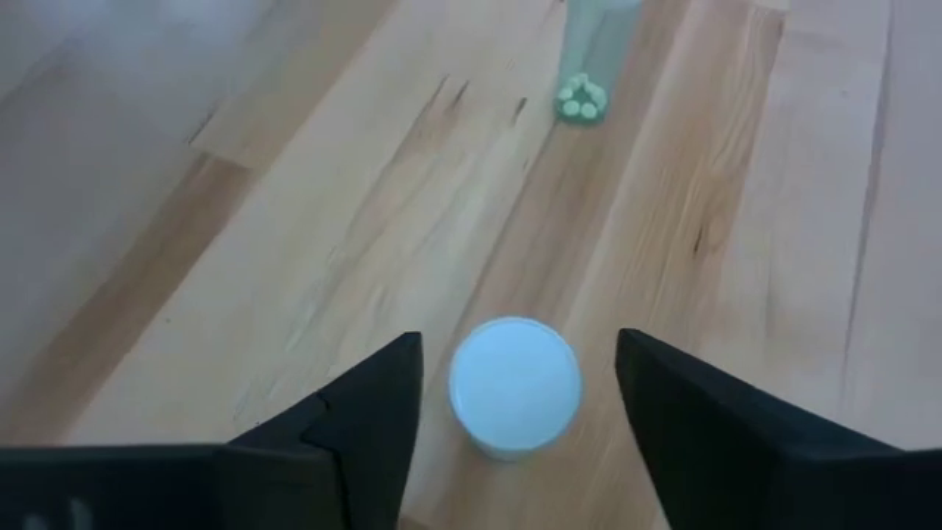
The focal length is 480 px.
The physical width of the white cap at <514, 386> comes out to 2.6 centimetres.
